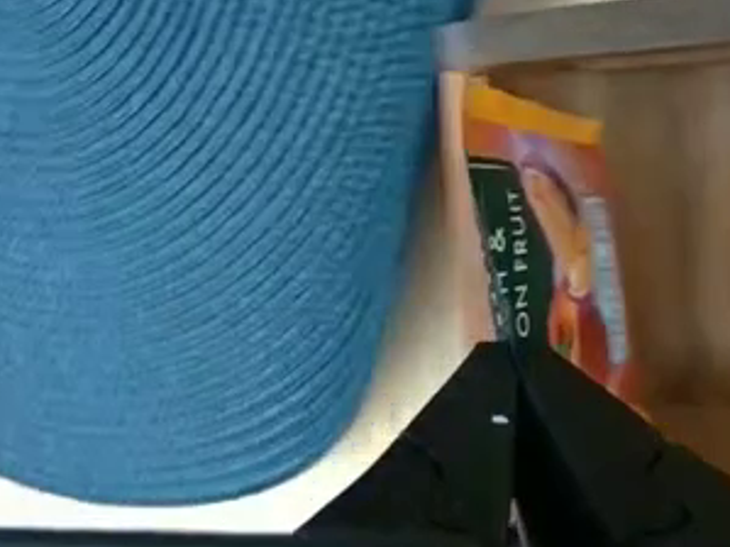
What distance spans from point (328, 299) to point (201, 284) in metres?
0.042

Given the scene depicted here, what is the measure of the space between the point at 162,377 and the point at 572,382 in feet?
0.568

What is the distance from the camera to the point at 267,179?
0.697ft

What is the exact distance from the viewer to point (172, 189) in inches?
8.98

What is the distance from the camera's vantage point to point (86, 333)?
254 millimetres

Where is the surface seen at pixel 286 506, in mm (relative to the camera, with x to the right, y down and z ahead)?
(-22, 66, 230)

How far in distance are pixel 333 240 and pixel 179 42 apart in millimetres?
71

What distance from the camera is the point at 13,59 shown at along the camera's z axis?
9.79 inches

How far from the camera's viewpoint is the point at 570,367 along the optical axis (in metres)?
0.095

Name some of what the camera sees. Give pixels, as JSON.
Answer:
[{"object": "orange tea sachet", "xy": [540, 262]}]

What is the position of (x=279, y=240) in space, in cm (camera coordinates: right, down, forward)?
(-2.2, -0.9, 21.3)

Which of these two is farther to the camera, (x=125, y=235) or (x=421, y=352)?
(x=125, y=235)

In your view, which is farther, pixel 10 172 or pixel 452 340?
pixel 10 172

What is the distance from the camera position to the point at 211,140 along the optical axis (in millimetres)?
220

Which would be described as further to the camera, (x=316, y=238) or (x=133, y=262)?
(x=133, y=262)

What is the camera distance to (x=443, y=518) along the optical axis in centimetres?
6.1

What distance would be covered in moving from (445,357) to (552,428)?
0.396 feet

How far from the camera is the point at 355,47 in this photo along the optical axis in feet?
0.631
